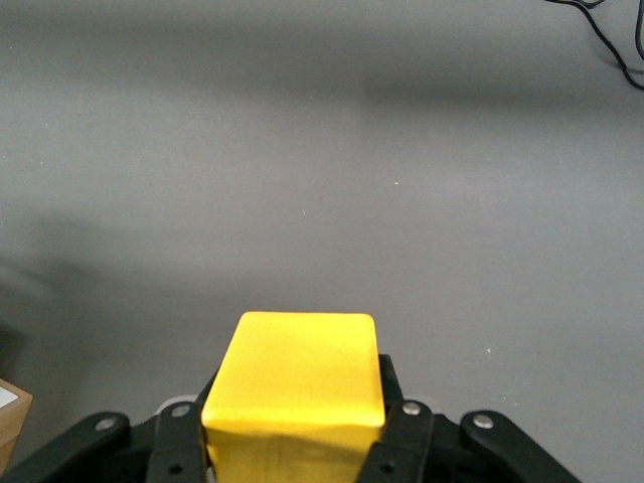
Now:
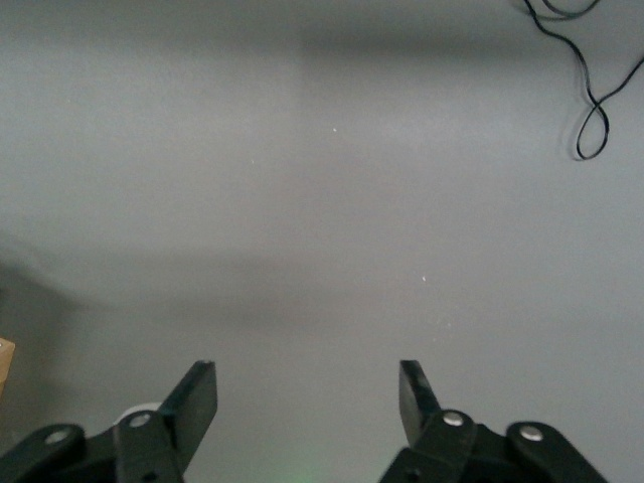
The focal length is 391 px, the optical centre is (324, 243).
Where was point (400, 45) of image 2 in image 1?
[473, 96]
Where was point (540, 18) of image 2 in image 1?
[631, 71]
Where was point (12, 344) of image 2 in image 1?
[30, 396]
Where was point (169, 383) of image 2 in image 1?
hidden
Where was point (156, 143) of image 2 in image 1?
[202, 189]
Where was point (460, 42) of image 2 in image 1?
[539, 94]
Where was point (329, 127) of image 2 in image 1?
[390, 179]
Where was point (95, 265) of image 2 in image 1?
[126, 315]
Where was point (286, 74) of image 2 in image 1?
[346, 123]
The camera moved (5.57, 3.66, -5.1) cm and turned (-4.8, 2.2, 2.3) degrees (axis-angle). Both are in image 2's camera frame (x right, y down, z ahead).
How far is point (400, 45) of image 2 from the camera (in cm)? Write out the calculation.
Same point in image 1: (473, 96)
Lens distortion: small
Corrected for the turn = (473, 96) rotated by (4.8, -2.2, -2.3) degrees = (454, 54)
Parallax in x = 454 - 400 = 54 px
Pixels from centre = 454 - 324 = 130 px
Depth = (focal length * move right - pixels from centre * move ahead) / parallax = (391 * 5.57 - 130 * (-5.1)) / 54 = (2177.87 - (-663)) / 54 = 2840.87 / 54 = 52.6 cm
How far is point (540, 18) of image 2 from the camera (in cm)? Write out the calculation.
Same point in image 1: (631, 71)
Lens distortion: small
Corrected for the turn = (631, 71) rotated by (4.8, -2.2, -2.3) degrees = (612, 24)
Parallax in x = 612 - 540 = 72 px
Pixels from centre = 612 - 324 = 288 px
Depth = (focal length * move right - pixels from centre * move ahead) / parallax = (391 * 5.57 - 288 * (-5.1)) / 72 = (2177.87 - (-1468.8)) / 72 = 3646.67 / 72 = 50.6 cm
